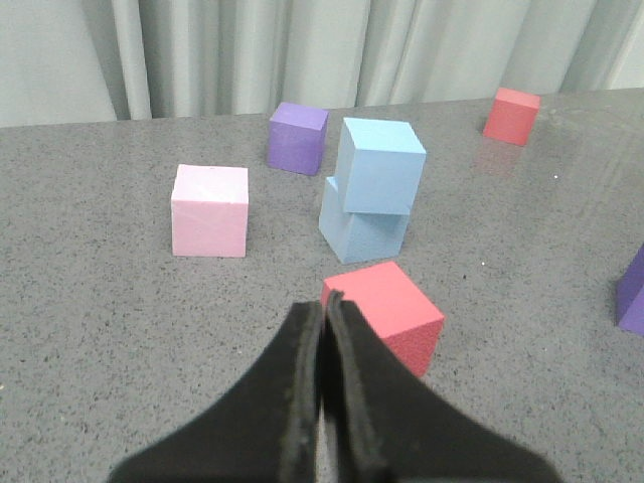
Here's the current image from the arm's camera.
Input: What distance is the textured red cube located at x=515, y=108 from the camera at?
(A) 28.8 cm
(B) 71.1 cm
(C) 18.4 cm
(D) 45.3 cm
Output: B
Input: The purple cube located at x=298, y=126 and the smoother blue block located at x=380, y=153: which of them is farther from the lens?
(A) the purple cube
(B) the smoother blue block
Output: A
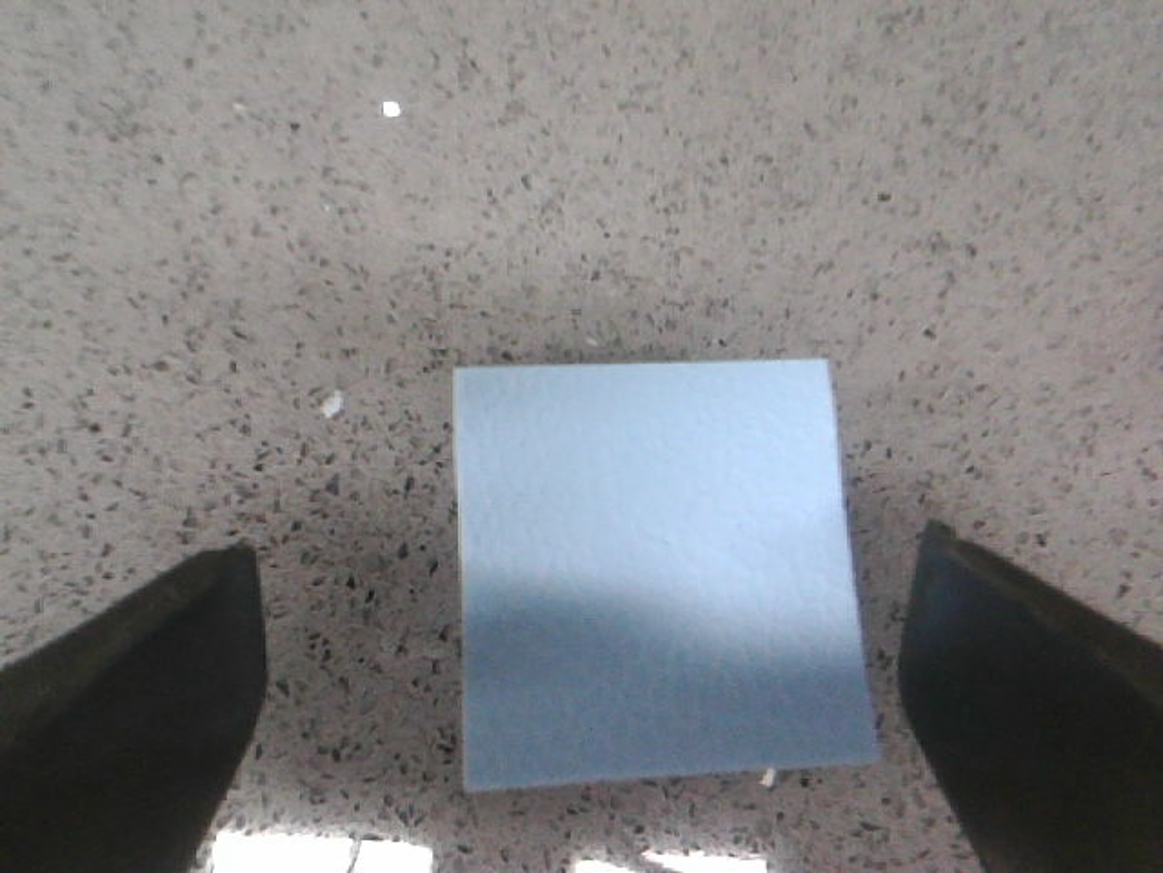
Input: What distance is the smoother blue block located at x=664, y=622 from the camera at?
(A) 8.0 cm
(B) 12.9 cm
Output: B
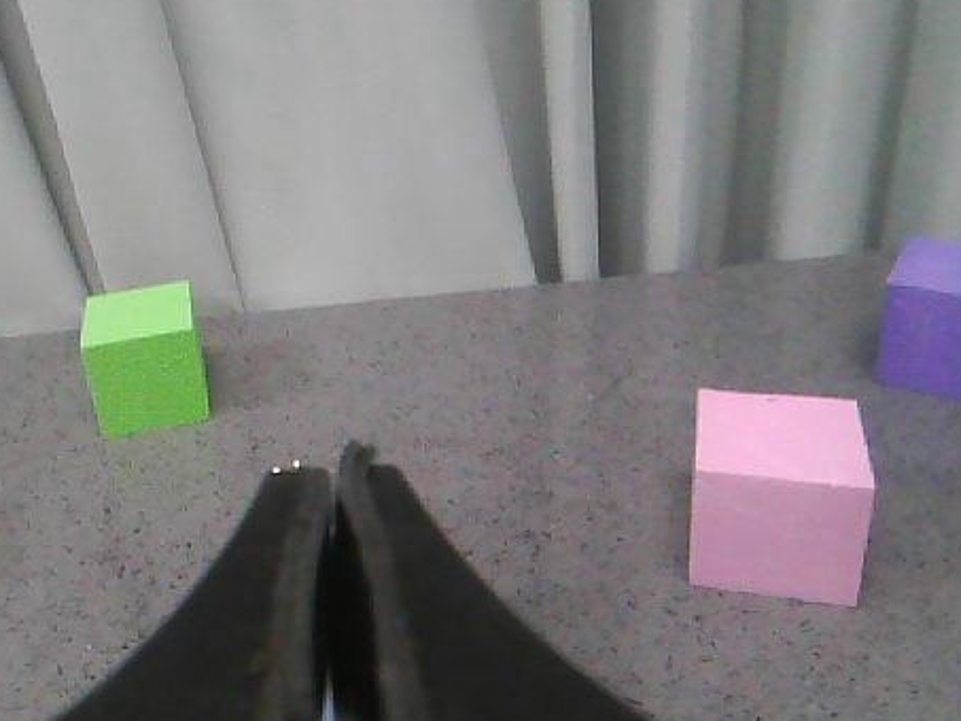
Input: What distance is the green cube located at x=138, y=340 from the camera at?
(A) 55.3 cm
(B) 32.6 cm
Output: A
